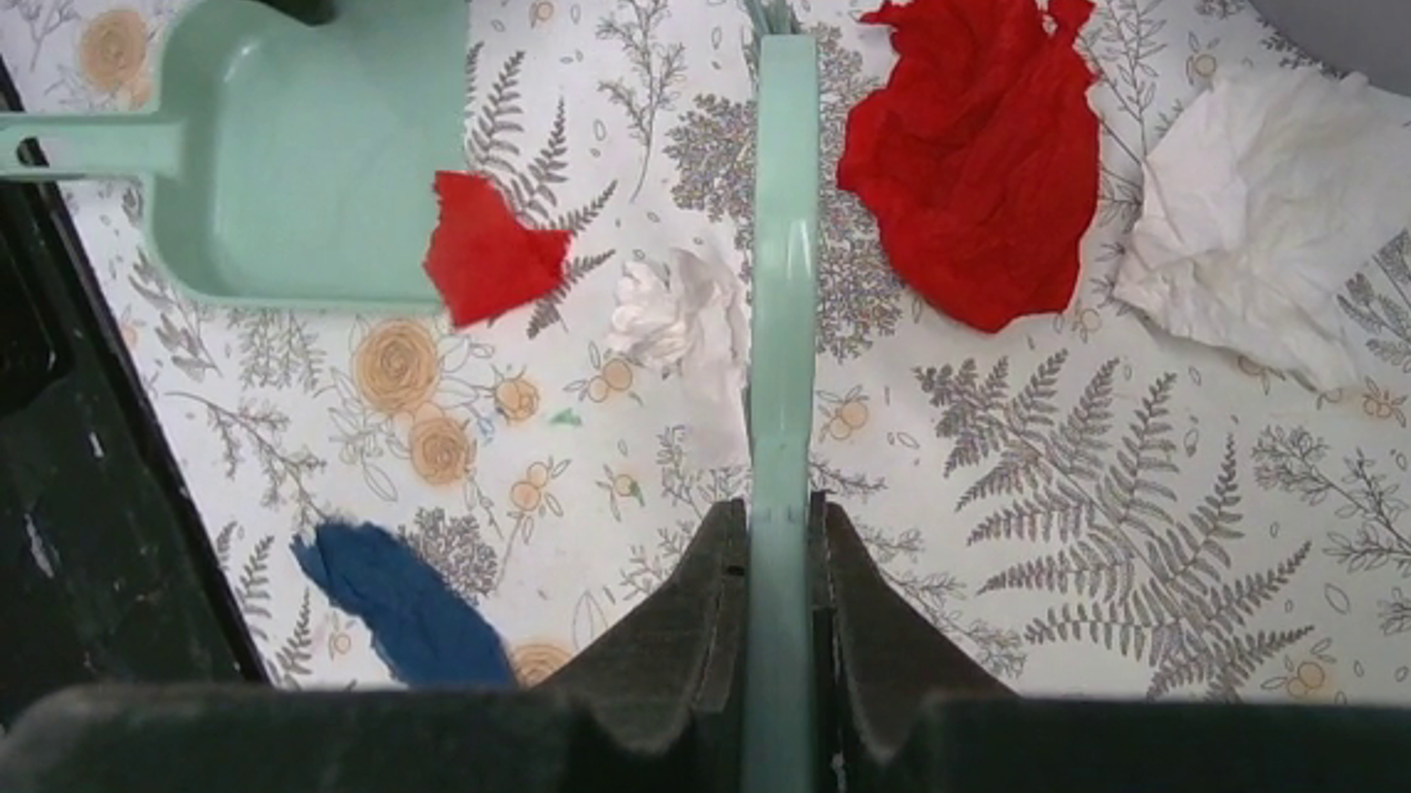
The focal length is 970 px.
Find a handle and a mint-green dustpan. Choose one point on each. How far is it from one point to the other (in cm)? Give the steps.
Handle: at (139, 142), depth ≈ 40.8 cm
Mint-green dustpan: at (287, 146), depth ≈ 42.2 cm
Difference in the image plane ≈ 5.6 cm
Depth difference = 42.2 - 40.8 = 1.4 cm
Distance = √(difference in the image plane² + depth difference²) = √(5.6² + 1.4²) = 5.8 cm
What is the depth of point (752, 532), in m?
0.12
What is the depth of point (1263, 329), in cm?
31.6
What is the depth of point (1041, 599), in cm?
34.2
